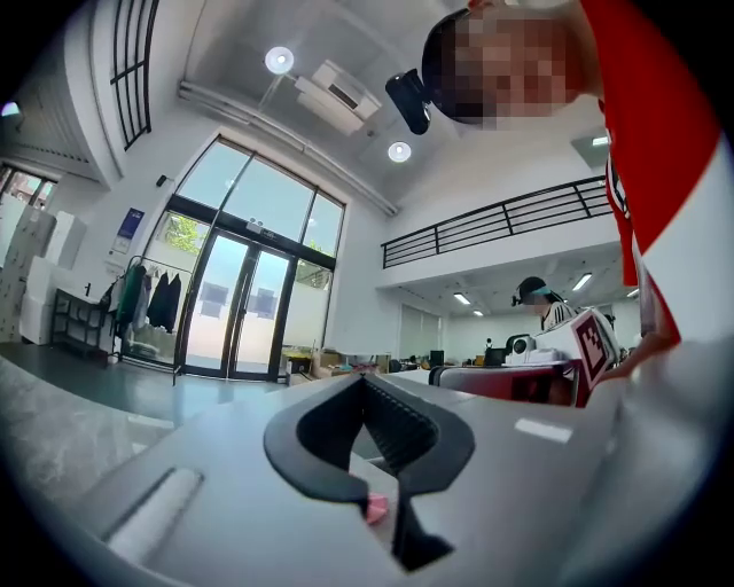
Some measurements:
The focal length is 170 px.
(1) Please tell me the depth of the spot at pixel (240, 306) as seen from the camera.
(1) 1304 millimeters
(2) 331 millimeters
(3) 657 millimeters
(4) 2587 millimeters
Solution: 4
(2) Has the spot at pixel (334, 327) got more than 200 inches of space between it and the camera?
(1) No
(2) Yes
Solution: 1
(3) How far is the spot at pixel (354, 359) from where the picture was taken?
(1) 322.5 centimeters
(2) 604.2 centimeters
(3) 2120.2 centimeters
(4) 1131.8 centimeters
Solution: 1
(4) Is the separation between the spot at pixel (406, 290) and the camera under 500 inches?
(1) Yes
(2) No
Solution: 1
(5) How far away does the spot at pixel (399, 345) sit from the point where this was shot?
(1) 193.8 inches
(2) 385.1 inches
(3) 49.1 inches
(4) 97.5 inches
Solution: 1
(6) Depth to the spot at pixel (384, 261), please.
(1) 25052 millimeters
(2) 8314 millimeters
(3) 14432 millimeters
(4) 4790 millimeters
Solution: 4
